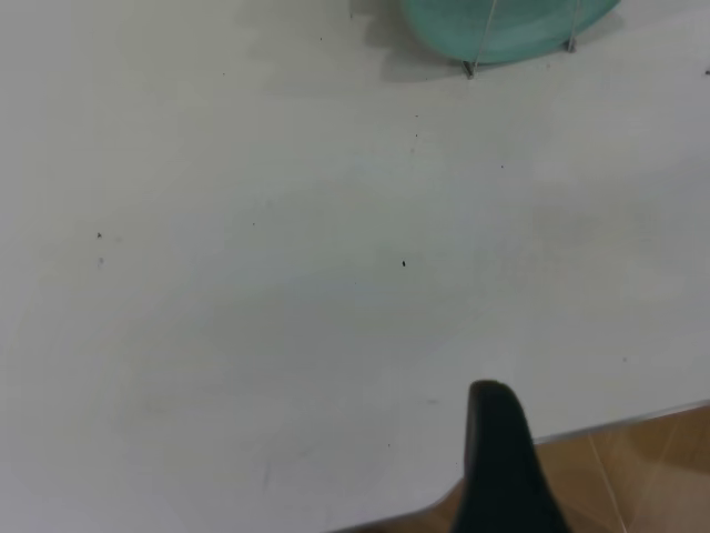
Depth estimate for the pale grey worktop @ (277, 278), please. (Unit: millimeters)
It's about 460 mm away.
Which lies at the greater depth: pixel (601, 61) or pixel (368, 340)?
Pixel (601, 61), by depth.
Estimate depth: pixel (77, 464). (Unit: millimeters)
414 mm from the camera.
